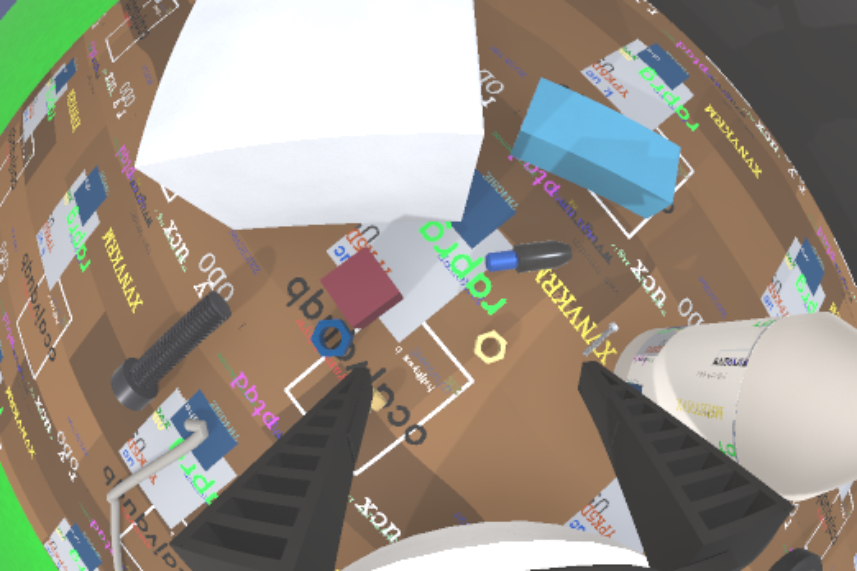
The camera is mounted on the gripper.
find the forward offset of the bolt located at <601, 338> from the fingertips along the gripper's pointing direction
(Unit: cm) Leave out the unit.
3.7
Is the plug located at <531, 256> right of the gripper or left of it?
right
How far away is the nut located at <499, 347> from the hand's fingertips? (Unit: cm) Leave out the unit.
3.6
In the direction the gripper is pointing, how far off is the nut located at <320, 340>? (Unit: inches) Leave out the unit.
1.2
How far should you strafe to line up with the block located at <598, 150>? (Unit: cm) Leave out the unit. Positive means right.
+5.9
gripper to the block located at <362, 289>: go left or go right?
left
